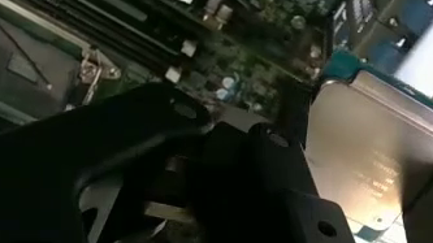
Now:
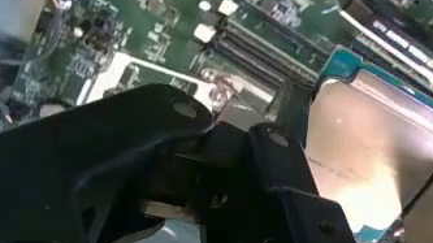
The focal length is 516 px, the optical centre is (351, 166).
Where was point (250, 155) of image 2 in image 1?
on the gripper
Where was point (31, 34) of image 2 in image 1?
out of view
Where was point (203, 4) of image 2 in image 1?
out of view
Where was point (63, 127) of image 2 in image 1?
on the gripper
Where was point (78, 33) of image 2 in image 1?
out of view
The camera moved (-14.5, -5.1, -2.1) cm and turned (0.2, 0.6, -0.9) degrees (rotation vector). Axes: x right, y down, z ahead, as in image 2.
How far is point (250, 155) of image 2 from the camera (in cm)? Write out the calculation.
Same point in image 1: it moves with the camera, so can't triangulate
Depth: about 10.7 cm
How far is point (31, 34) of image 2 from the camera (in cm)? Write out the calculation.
Same point in image 1: out of view, so can't triangulate
Depth: about 31.6 cm
